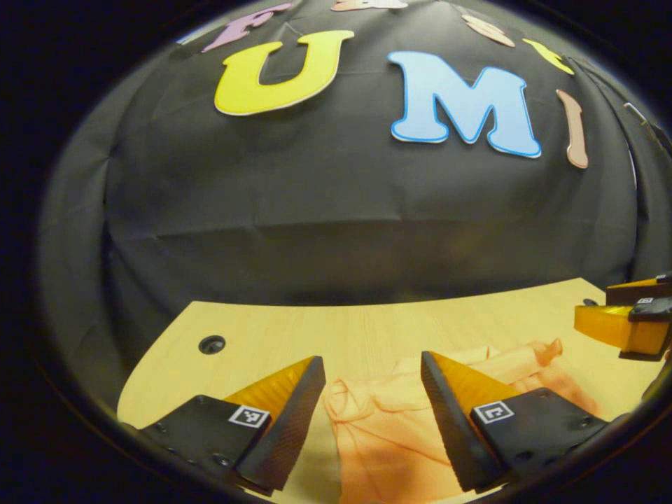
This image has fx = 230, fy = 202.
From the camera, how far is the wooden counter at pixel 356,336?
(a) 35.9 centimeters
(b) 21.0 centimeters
(a) 35.9 centimeters
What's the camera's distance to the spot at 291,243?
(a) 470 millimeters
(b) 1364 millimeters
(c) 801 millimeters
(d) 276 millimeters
(a) 470 millimeters
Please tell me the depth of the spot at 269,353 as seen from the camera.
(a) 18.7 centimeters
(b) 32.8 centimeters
(b) 32.8 centimeters
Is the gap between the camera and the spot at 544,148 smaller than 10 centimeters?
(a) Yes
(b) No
(b) No
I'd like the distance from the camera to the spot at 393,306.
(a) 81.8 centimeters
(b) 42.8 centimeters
(b) 42.8 centimeters
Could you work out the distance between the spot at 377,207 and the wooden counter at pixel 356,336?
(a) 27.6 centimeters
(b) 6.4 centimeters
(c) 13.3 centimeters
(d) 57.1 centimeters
(a) 27.6 centimeters
